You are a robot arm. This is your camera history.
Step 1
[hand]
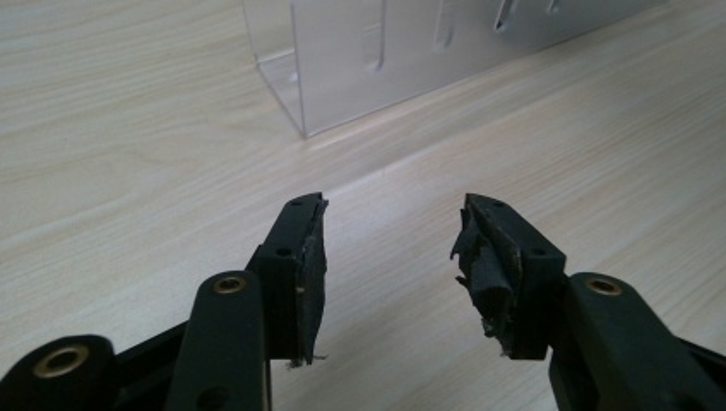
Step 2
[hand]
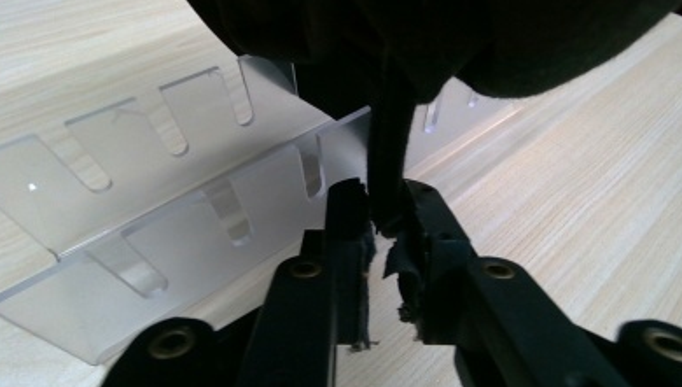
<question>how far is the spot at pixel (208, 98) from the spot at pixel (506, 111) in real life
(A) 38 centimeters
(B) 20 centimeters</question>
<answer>(B)</answer>
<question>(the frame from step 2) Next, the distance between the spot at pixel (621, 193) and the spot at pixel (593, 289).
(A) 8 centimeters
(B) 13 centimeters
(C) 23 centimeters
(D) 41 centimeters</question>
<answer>(A)</answer>
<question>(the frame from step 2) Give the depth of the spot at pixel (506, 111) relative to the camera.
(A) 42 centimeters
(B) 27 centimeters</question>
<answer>(B)</answer>
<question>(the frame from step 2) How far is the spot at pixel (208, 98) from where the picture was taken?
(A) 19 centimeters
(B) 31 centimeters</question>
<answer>(A)</answer>
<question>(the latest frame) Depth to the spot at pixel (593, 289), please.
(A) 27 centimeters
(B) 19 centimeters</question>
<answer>(B)</answer>
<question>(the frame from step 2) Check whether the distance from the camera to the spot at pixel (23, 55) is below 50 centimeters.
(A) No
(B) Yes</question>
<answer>(B)</answer>
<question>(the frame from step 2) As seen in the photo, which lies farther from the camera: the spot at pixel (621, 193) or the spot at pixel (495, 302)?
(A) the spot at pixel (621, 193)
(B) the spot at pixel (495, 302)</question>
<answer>(A)</answer>
